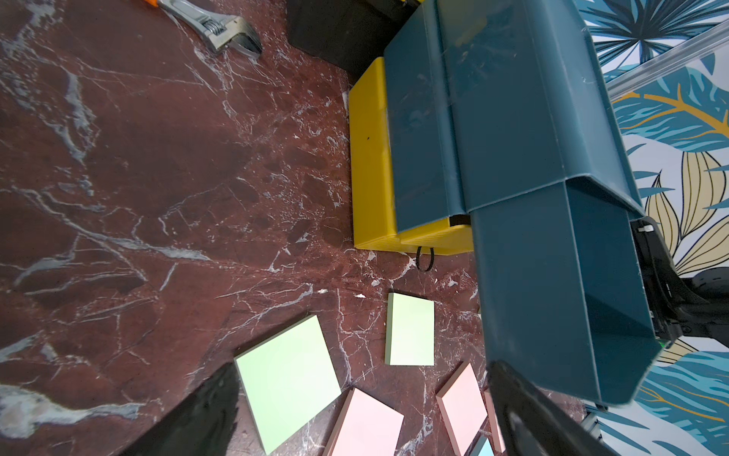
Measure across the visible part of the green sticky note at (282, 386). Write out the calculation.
True size ~ 7.9 cm
Opposite edges: (247, 398), (333, 370)
Size in the image = sqrt((333 - 247)**2 + (398 - 370)**2) = 90 px
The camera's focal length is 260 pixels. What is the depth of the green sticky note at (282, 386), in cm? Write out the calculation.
Depth = focal length * true size / size in the image = 260 * 7.9 / 90 = 22.8 cm
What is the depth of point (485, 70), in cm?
18.8
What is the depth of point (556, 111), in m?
0.149
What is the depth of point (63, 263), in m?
0.170
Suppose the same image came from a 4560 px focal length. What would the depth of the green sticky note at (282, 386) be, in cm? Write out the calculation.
Depth = focal length * true size / size in the image = 4560 * 7.9 / 90 = 400.3 cm
